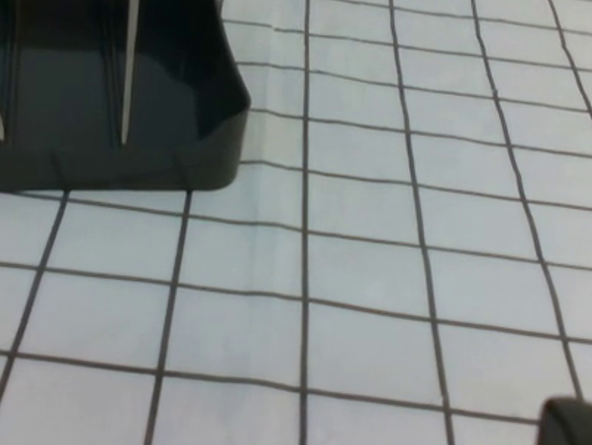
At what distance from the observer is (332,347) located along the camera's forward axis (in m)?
0.320

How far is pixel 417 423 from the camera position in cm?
30.3

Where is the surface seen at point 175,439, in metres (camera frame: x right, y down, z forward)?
(-0.038, 0.069, 0.281)

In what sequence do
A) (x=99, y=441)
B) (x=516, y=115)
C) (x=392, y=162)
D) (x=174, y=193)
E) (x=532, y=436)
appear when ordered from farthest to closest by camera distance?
(x=516, y=115) → (x=392, y=162) → (x=174, y=193) → (x=532, y=436) → (x=99, y=441)

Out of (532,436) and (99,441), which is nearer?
(99,441)

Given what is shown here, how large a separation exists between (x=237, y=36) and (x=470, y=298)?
0.643 ft

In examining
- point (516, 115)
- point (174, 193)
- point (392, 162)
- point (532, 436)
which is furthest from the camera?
point (516, 115)

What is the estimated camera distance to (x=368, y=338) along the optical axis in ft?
1.071

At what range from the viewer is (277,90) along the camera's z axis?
43.4 cm

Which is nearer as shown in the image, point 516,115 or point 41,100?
point 41,100

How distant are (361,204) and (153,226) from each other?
90 mm

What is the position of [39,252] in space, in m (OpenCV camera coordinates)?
(-0.096, 0.011, 0.329)

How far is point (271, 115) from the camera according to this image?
418 millimetres

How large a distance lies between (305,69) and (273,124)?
5.1 cm

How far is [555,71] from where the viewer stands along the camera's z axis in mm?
488

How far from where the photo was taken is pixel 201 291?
329 millimetres

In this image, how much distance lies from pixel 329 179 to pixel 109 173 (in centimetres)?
9.6

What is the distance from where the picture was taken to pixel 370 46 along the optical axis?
47.7 centimetres

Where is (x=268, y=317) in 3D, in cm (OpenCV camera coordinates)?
(-1.0, 3.5, 32.5)

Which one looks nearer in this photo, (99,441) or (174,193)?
(99,441)

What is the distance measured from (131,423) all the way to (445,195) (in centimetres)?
17.9

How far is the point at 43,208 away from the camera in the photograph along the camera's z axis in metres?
0.346

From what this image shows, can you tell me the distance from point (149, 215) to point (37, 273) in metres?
0.052
